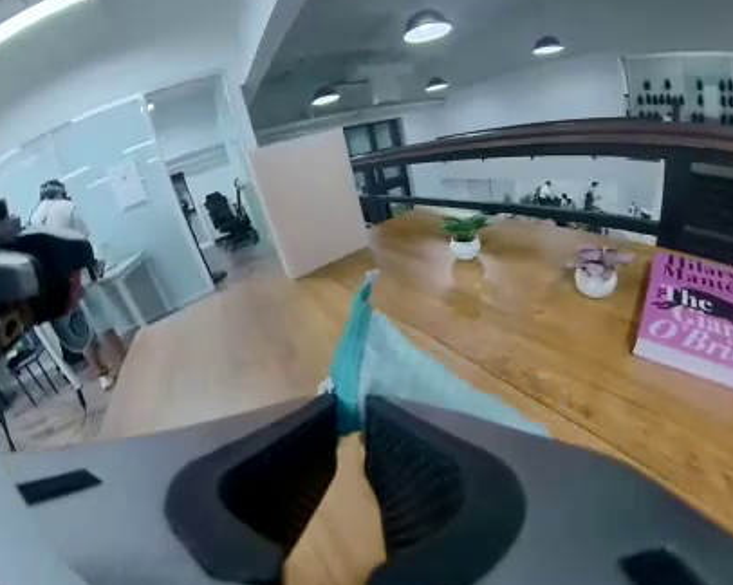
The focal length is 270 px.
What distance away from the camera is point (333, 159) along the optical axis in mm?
614

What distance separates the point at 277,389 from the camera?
14.33 inches

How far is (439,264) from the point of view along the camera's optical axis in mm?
562

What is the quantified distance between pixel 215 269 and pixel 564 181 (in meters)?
6.85

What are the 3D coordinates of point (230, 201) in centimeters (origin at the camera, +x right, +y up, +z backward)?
(-284.7, 185.4, -509.2)

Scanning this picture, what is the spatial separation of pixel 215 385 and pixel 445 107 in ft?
27.37

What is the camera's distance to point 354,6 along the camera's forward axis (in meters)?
2.66

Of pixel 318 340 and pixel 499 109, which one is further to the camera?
pixel 499 109

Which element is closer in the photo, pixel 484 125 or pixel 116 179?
pixel 116 179

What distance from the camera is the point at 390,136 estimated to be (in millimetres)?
6486

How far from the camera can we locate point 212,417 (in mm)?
335

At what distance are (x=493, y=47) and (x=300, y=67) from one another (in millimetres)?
4144

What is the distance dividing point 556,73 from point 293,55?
17.283ft

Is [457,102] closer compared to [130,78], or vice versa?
[130,78]

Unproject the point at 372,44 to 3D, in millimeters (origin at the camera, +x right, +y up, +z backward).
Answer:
(159, 4683, -3955)

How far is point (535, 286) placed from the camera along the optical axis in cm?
41.8

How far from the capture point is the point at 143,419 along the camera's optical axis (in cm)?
34.2
